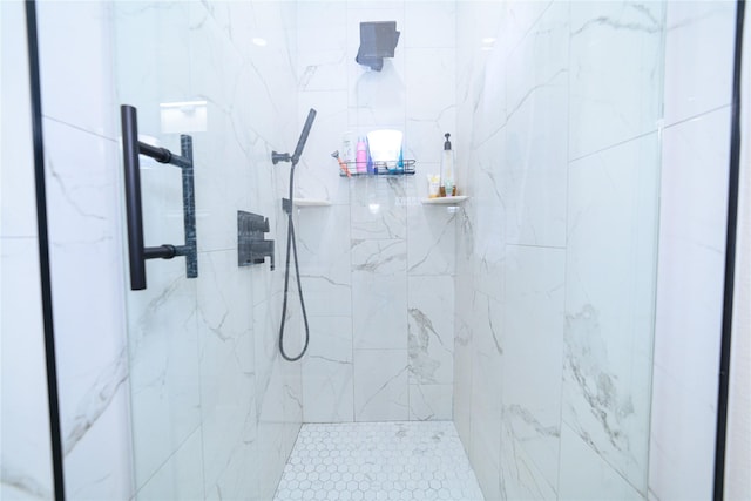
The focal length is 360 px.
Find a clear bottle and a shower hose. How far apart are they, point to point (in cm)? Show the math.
Clear bottle: at (447, 170), depth ≈ 131.3 cm
Shower hose: at (286, 275), depth ≈ 125.6 cm
Difference in the image plane ≈ 68.2 cm
Depth difference = 131.3 - 125.6 = 5.7 cm
Straight-line distance = √(difference in the image plane² + depth difference²) = √(68.2² + 5.7²) = 68.4 cm
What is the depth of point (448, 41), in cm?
134.8
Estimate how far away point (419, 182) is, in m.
1.380
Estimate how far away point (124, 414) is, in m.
0.547
